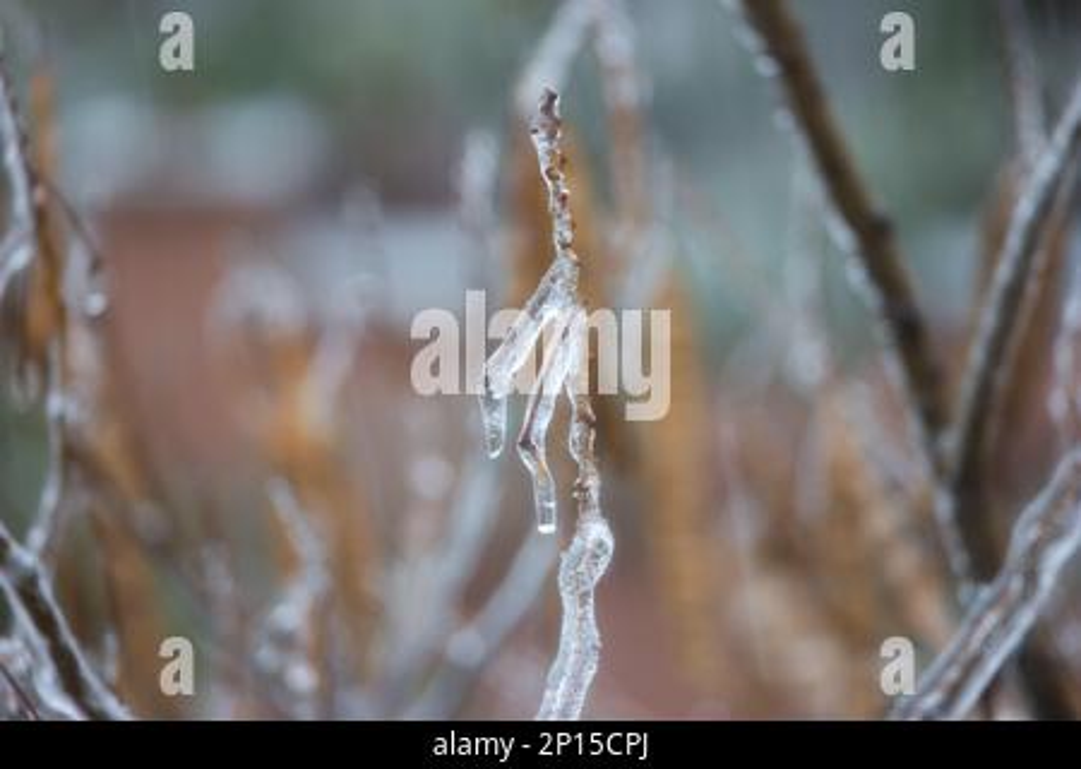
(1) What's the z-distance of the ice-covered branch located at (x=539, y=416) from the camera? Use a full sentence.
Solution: The camera is separated from the ice-covered branch located at (x=539, y=416) by 49.8 cm.
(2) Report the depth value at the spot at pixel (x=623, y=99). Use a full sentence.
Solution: The spot at pixel (x=623, y=99) sits 71.1 cm from the camera.
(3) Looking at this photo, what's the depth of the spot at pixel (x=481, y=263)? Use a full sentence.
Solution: From where the picture was taken, the spot at pixel (x=481, y=263) is about 73.1 cm away.
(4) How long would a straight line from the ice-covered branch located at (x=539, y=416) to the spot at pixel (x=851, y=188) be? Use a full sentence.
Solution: Measured in 3D, the distance from the ice-covered branch located at (x=539, y=416) to the spot at pixel (x=851, y=188) is 12.8 cm.
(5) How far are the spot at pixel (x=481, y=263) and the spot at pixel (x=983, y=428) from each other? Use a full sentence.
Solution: From the spot at pixel (x=481, y=263) to the spot at pixel (x=983, y=428) it is 18.9 cm.
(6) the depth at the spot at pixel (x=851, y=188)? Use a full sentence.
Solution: The depth of the spot at pixel (x=851, y=188) is 59.1 cm.
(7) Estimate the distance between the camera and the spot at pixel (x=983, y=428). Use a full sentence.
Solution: Looking through the camera, the spot at pixel (x=983, y=428) is about 59.0 cm away.
